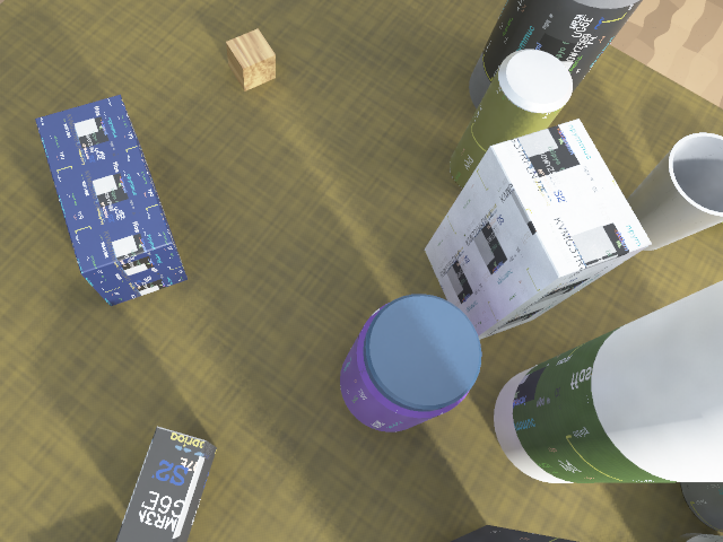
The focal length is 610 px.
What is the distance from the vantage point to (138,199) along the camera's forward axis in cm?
41.8

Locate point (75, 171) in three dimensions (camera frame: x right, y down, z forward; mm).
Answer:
(-204, -71, 418)

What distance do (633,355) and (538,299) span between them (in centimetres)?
10.1

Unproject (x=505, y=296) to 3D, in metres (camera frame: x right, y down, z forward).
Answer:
(0.095, 0.017, 0.410)

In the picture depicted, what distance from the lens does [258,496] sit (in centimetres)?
43.9

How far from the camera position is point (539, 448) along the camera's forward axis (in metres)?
0.415

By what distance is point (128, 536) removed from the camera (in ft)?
1.143

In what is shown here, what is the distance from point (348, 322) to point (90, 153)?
23.4cm

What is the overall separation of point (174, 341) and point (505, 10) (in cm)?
37.4

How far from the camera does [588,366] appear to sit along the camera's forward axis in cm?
34.9

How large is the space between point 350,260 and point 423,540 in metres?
0.222

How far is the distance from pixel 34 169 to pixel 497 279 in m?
0.391

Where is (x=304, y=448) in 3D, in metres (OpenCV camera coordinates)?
(-0.043, 0.134, 0.455)

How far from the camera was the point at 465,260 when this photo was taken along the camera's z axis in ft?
1.476

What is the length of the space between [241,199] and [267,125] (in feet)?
0.253

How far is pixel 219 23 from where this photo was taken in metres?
0.575

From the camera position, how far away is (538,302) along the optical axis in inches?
16.25

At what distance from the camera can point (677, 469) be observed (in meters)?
0.303
